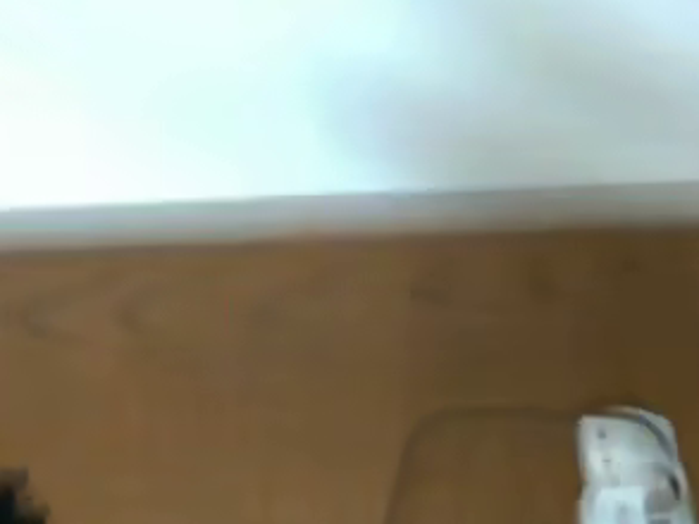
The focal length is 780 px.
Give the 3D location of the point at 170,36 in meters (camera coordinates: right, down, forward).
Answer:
(-0.119, -0.150, 0.517)

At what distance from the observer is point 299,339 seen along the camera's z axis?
0.629m

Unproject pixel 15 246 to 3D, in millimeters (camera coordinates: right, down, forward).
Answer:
(-295, -14, 696)

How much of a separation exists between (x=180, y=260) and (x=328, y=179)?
149 mm

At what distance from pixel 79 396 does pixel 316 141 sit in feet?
0.892

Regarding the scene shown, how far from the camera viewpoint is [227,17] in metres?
0.501

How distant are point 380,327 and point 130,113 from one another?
0.835ft

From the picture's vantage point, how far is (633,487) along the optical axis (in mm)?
520

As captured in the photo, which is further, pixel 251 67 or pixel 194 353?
pixel 194 353

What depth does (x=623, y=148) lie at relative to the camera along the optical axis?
599mm

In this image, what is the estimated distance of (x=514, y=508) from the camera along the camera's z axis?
0.549 metres

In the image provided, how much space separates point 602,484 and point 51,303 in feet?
1.510

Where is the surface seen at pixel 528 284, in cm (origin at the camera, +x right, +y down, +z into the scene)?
(14.9, 1.8, 63.9)

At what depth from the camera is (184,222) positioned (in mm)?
695

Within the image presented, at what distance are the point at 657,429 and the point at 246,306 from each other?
0.335m

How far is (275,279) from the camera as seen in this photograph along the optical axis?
25.96 inches

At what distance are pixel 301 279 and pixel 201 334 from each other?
0.093 m

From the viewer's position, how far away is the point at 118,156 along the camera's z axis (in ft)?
2.040

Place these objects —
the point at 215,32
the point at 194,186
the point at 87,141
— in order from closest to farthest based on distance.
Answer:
the point at 215,32 → the point at 87,141 → the point at 194,186

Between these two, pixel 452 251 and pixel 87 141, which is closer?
pixel 87 141

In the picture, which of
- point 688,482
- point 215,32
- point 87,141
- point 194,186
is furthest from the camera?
point 194,186

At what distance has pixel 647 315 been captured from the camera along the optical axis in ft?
2.023

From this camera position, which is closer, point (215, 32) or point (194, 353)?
point (215, 32)
